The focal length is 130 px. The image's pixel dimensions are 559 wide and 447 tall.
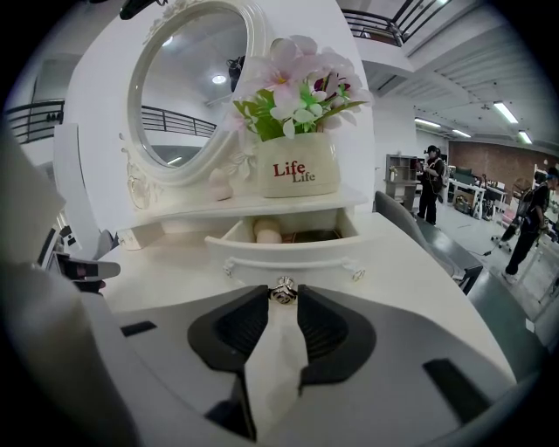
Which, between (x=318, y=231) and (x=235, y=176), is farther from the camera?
(x=235, y=176)

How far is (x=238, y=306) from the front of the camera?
7.2cm

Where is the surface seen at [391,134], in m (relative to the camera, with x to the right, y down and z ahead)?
(2.515, -2.018, 2.197)

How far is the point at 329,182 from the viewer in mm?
156

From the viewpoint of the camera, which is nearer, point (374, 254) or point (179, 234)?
point (374, 254)

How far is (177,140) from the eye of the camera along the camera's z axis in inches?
11.39

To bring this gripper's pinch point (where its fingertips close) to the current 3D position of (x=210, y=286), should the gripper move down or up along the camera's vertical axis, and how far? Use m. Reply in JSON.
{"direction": "down", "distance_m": 0.039}

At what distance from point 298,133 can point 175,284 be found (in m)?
0.283

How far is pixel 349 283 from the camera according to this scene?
11.6 cm

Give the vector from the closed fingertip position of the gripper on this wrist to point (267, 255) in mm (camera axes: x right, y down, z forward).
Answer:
(-6, -24, 6)

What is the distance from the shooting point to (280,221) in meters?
0.197

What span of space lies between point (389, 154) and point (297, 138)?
3.676 m

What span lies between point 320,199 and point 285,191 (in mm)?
46

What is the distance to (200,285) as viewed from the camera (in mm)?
167

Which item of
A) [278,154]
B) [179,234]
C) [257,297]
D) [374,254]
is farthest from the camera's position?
[179,234]

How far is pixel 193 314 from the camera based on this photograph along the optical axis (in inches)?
2.23

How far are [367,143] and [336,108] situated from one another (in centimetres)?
19.7

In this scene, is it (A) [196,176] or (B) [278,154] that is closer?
(B) [278,154]

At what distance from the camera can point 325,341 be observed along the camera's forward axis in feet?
0.213

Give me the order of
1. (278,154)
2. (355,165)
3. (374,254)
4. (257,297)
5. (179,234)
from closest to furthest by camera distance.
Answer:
(257,297)
(278,154)
(374,254)
(355,165)
(179,234)

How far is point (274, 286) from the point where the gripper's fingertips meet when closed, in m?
0.016

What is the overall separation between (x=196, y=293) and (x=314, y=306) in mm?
164

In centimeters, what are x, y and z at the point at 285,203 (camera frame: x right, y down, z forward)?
(0.3, -2.2, 15.4)

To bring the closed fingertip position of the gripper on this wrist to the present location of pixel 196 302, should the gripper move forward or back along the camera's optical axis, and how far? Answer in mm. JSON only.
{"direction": "back", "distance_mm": 38}

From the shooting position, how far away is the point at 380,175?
2654 mm

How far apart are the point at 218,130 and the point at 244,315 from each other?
1.025 feet

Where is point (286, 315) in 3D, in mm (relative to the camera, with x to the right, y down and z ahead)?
(4, 95, 118)
